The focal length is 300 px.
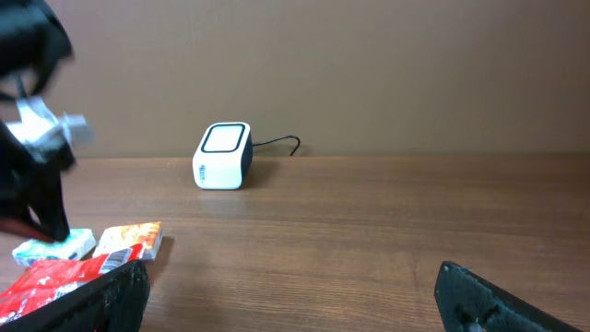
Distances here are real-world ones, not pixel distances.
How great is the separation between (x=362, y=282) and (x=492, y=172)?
0.35 metres

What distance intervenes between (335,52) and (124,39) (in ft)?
1.41

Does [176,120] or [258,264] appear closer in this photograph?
[258,264]

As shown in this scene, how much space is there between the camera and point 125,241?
0.37 meters

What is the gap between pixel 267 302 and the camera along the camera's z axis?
0.31 meters

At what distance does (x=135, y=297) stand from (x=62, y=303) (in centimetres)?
2.5

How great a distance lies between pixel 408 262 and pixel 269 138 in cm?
40.0

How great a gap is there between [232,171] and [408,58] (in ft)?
1.23

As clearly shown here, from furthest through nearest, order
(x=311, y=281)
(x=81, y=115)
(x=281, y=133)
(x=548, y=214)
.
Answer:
(x=81, y=115) → (x=281, y=133) → (x=548, y=214) → (x=311, y=281)

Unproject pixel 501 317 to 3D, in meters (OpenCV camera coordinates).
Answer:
(0.047, 0.034, 0.066)

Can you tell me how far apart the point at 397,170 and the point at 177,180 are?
0.42 meters

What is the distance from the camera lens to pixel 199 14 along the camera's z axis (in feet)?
1.86

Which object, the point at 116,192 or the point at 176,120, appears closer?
the point at 116,192

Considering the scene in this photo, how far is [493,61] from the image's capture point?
522 mm

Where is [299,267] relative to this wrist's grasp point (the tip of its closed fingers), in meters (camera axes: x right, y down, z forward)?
(0.008, 0.085, 0.254)

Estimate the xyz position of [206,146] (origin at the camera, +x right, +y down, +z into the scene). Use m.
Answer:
(-0.156, -0.034, 0.542)

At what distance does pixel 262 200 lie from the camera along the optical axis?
0.49 meters

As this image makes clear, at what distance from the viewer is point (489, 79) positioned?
0.54 metres

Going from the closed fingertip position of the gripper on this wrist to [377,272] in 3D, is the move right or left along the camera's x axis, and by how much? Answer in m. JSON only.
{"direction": "right", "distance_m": 0.096}

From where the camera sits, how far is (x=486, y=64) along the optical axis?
52.6cm

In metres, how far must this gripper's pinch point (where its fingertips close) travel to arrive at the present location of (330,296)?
0.24

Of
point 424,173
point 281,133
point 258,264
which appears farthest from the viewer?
point 281,133

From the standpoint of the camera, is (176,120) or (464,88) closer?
(464,88)

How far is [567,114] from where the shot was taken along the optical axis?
54.0 cm

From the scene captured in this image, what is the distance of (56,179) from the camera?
277 mm

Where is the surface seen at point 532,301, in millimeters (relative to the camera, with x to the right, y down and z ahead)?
(231, 131, 285)

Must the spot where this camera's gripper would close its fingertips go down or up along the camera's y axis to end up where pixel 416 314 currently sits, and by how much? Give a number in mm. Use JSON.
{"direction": "down", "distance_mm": 107}
